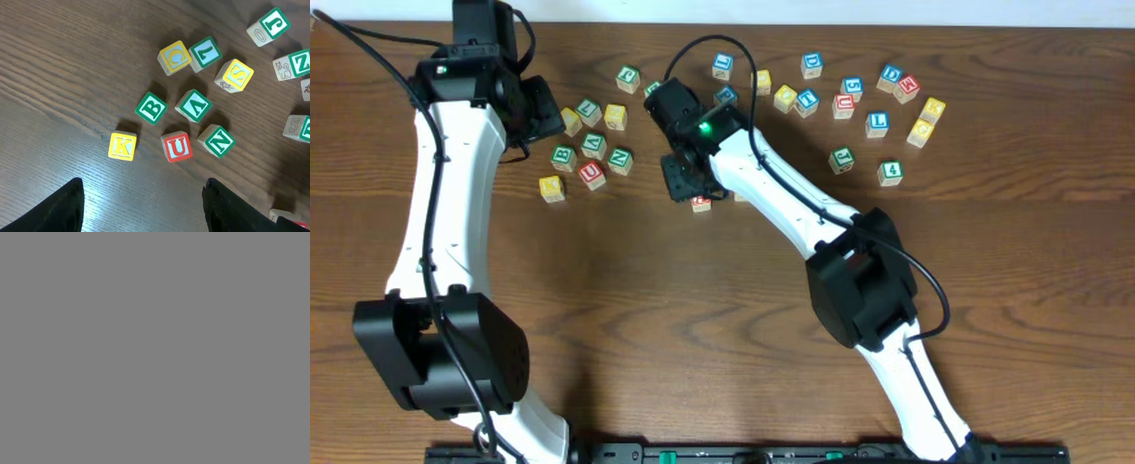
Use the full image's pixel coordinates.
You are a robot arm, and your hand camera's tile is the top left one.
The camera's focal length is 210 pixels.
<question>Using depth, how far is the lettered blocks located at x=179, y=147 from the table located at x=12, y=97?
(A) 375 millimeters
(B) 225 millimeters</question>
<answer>(B) 225 millimeters</answer>
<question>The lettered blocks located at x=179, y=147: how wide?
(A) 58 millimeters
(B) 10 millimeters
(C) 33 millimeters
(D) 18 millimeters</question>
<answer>(C) 33 millimeters</answer>
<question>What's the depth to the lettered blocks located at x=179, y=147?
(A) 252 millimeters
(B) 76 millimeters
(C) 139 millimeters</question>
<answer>(A) 252 millimeters</answer>
